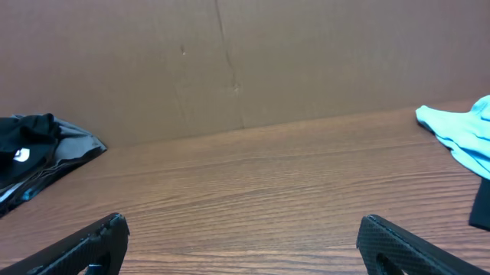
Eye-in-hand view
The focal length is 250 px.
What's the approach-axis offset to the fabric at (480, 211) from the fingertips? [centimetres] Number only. 15.5
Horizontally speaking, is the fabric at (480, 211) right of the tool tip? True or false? true
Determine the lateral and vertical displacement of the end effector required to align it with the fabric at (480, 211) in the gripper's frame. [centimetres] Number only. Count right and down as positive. [27.5, 12.7]
